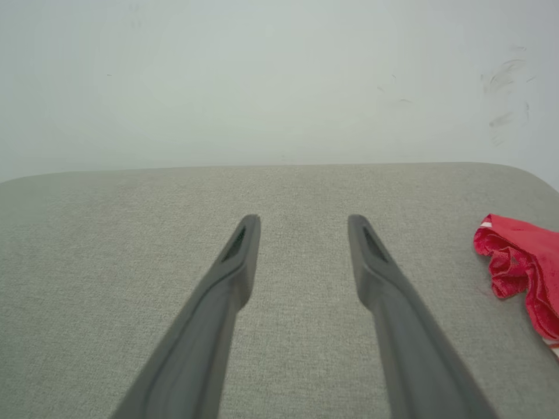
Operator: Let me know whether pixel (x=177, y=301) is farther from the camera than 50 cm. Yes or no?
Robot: No
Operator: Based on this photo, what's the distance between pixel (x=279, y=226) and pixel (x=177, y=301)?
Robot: Approximately 14.0 cm.
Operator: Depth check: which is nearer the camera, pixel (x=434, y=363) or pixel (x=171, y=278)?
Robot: It looks like pixel (x=434, y=363) is nearer.
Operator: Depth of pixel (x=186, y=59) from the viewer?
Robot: About 60.8 cm.
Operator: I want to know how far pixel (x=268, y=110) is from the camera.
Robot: Depth: 64.0 cm.
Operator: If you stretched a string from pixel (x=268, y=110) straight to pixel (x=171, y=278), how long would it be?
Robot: 45.1 cm or so.
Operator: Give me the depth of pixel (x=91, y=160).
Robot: Around 79.3 cm.
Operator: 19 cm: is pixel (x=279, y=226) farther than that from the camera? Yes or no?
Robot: Yes
